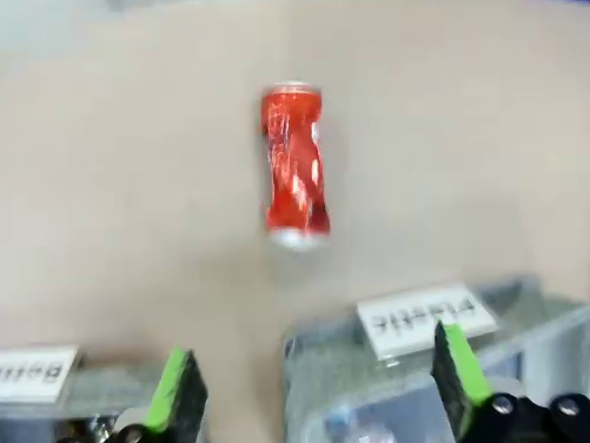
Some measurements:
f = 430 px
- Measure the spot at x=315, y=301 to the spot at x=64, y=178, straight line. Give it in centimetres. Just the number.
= 26.2
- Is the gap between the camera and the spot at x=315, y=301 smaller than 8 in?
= No
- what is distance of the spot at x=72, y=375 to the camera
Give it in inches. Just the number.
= 12.9
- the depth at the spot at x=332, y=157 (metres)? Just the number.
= 0.384
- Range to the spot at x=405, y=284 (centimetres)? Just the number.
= 39.6
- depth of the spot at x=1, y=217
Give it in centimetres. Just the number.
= 35.3
